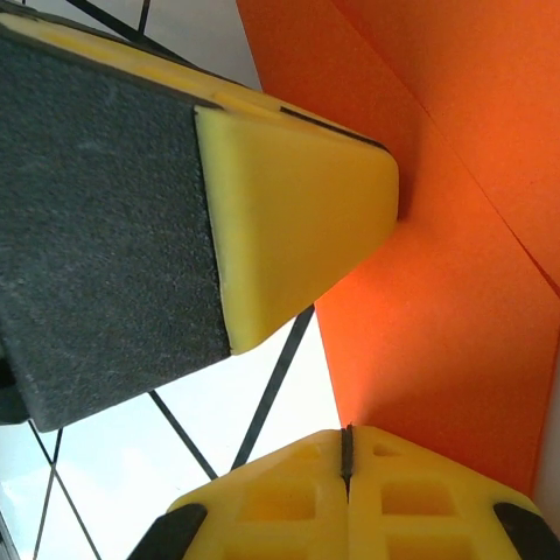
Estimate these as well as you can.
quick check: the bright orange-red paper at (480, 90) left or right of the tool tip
Right!
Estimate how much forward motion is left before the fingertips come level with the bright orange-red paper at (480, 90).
Looks like 1.6 centimeters.
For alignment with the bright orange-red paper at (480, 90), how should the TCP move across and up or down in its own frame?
The gripper should go 2.2 centimeters right and 6.7 centimeters up.
